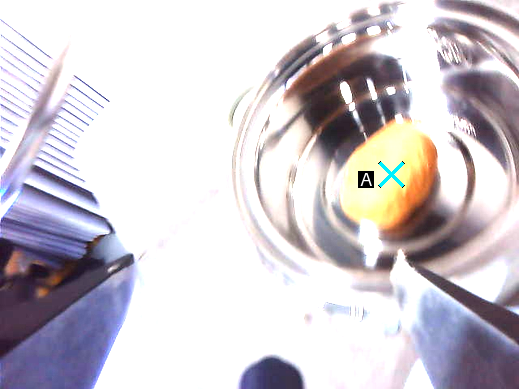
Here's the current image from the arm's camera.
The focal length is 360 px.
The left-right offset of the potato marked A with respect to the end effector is 3.7 in right.
